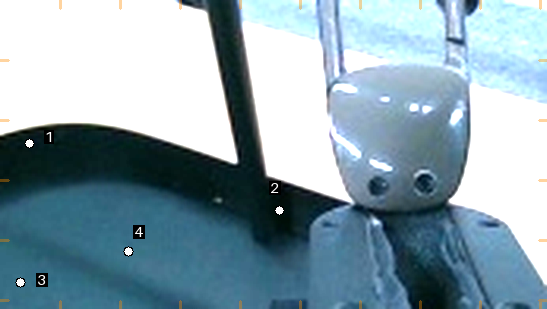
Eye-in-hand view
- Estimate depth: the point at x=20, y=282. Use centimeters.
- 32 cm
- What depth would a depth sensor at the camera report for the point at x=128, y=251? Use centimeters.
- 33 cm
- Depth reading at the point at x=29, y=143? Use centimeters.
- 35 cm
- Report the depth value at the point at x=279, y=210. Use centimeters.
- 32 cm
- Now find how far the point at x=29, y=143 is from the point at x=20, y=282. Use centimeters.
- 7 cm
